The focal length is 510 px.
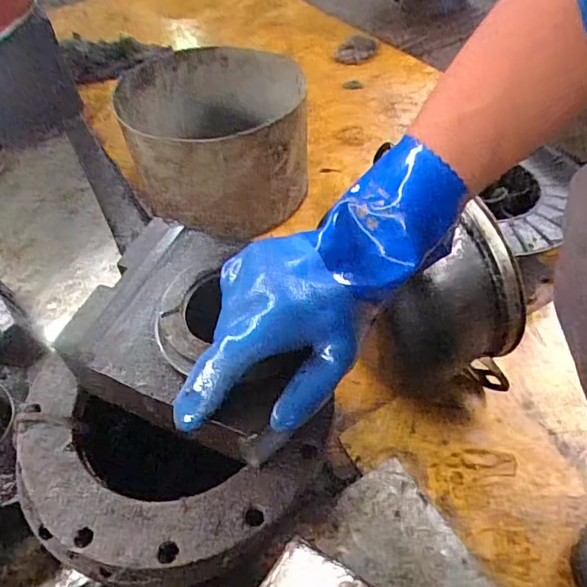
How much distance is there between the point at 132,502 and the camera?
0.373 m

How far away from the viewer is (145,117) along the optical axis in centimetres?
85.3

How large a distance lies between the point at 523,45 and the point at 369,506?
0.433 m

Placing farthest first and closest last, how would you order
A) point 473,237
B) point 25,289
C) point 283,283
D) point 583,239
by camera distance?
point 25,289, point 473,237, point 283,283, point 583,239

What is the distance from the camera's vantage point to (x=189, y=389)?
33.1 cm

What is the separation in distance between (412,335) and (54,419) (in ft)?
1.043

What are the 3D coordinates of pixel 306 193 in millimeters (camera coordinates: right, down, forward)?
(22, -165, 844)

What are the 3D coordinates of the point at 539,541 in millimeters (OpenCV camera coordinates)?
(238, 239, 495)

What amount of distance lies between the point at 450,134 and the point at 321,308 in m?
0.138

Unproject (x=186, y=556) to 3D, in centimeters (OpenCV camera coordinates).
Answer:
(-7.2, 17.7, 34.6)

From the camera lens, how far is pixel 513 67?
1.004ft

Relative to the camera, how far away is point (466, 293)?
1.533 feet

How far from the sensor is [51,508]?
372mm

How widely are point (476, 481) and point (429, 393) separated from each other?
0.109m

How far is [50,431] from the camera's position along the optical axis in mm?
411

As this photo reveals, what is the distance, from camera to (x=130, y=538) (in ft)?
1.174

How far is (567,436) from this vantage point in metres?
0.558

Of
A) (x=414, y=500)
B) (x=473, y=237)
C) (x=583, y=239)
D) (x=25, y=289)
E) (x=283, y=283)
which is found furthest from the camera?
(x=25, y=289)

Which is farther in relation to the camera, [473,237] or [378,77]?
[378,77]

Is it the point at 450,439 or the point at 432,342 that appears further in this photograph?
the point at 450,439

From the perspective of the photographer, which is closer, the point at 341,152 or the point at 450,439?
the point at 450,439

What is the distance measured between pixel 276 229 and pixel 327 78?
1.669ft
